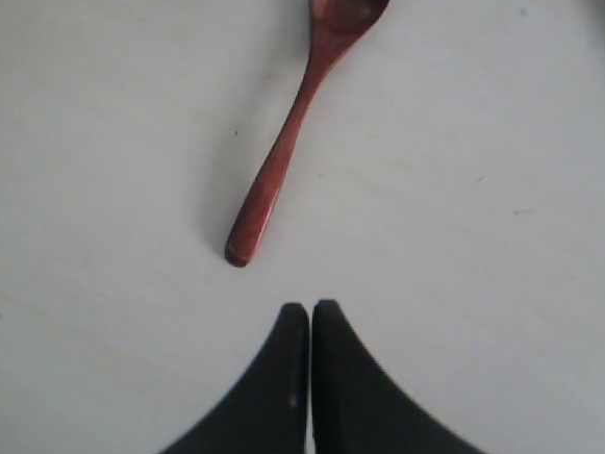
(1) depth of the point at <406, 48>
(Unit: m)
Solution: 0.27 metres, roughly.
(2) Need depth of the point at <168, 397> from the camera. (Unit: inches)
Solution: Around 10 inches.
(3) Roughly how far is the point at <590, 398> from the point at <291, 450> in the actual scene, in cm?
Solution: approx 26 centimetres
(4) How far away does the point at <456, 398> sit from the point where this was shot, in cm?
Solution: Its depth is about 27 centimetres.
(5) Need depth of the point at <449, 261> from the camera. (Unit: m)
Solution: Roughly 0.27 metres from the viewpoint.
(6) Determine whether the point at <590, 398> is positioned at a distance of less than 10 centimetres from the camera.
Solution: No
